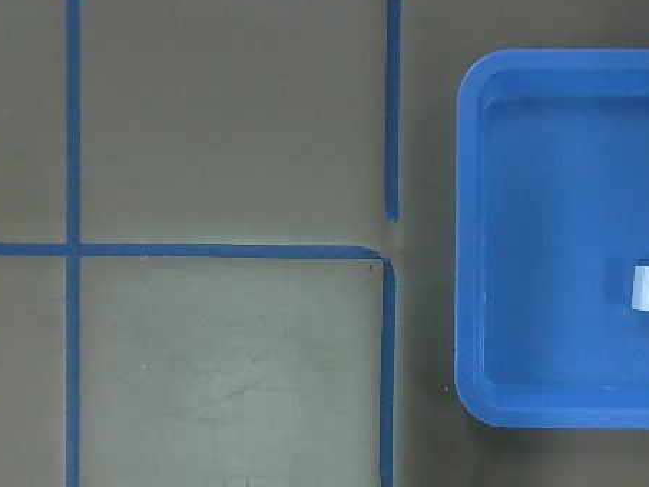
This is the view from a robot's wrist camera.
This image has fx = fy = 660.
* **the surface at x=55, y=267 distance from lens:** 53cm
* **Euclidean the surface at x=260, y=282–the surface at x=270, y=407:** 10cm
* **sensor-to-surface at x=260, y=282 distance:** 51cm
